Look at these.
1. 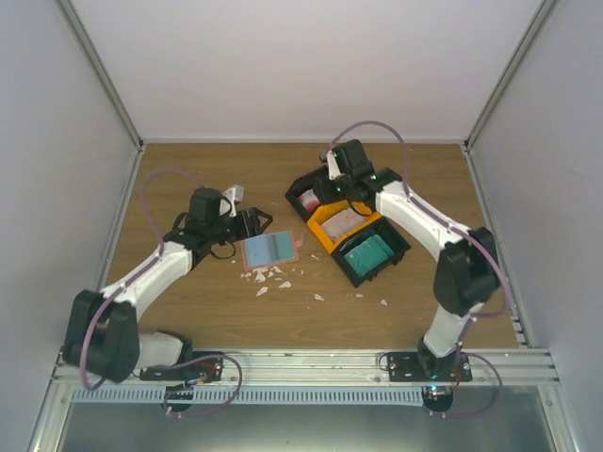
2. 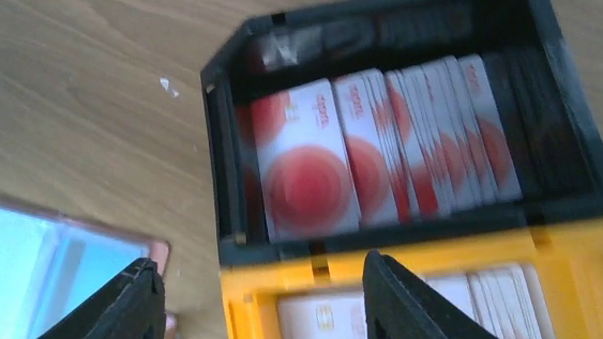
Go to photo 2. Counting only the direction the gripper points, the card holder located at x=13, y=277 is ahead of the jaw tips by 13.0 cm.
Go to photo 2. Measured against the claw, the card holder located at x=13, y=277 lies left.
